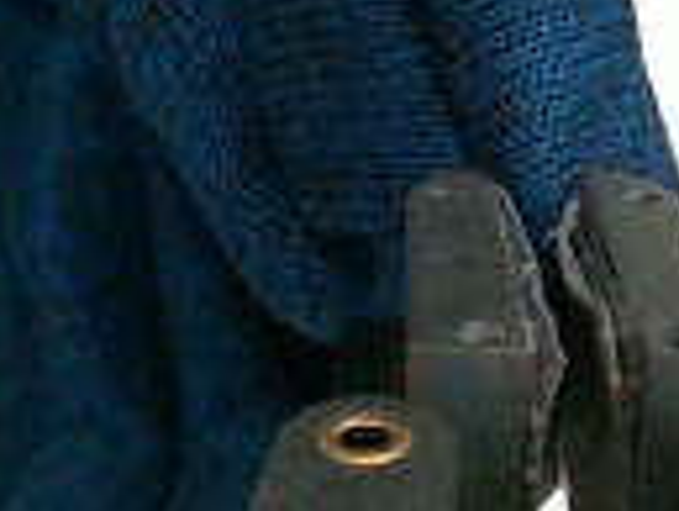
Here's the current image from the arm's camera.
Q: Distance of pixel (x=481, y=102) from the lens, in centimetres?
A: I'd estimate 11.2 cm.
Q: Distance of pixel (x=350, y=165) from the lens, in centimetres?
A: I'd estimate 12.6 cm.
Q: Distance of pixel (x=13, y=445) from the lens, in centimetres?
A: I'd estimate 19.5 cm.
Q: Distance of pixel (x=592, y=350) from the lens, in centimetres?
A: I'd estimate 8.6 cm.
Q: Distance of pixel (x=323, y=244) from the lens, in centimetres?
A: I'd estimate 14.5 cm.
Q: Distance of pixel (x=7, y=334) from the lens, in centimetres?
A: I'd estimate 19.9 cm.
